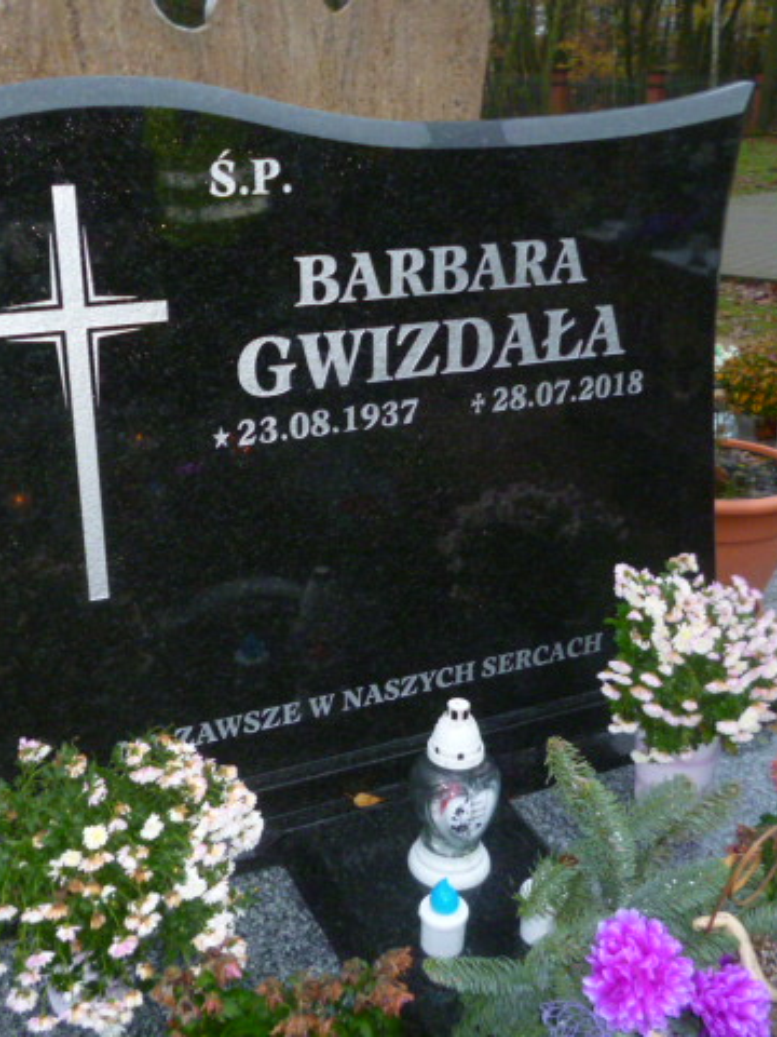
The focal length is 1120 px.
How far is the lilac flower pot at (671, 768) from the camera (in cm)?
143.6
